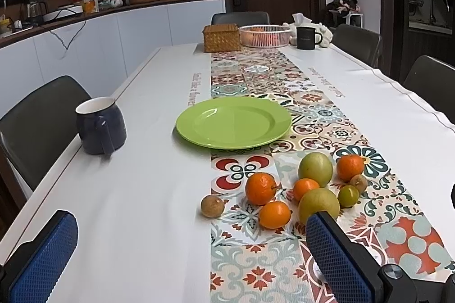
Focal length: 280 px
Q1. The dark blue mug is where the empty green plate at pixel [233, 122] has to end up. Which way does it move, left or right?
A1. left

Q2. In terms of width, is the dark blue mug smaller than 20 centimeters? Answer yes or no.
A2. Yes

